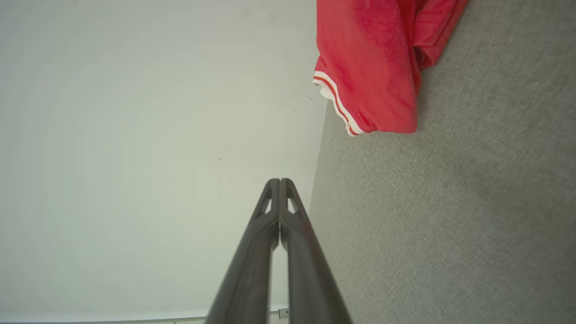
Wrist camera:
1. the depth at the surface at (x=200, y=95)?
49.8 cm
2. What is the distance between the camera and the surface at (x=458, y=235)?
13.4 cm
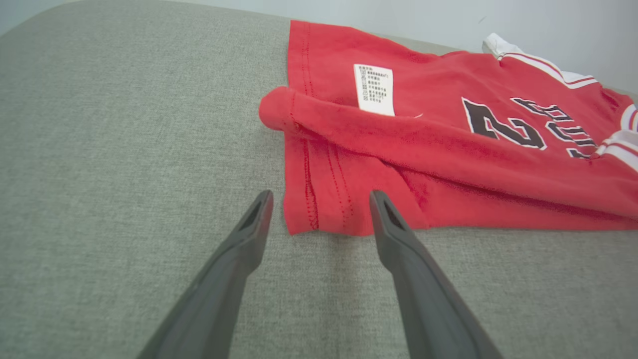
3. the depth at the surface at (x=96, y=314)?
9.5 cm
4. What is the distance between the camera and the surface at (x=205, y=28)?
22.7 cm
